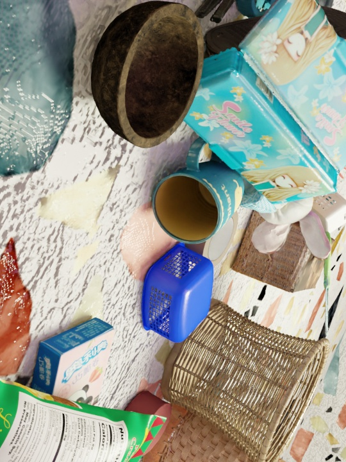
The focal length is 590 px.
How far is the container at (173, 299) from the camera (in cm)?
77.2
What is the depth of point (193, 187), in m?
0.642
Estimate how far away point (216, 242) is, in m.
0.805
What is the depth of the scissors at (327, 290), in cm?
94.4
